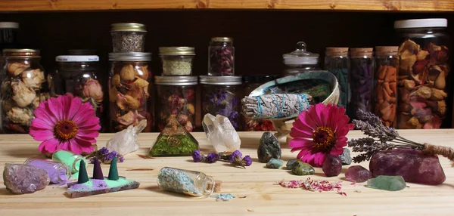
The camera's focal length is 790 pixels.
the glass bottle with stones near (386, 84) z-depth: 1.3 m
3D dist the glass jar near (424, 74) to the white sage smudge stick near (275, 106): 0.3 m
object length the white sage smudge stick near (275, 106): 0.1 m
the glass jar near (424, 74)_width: 0.1 m
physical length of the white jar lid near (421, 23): 0.1 m
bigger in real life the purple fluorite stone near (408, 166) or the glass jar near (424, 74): the glass jar
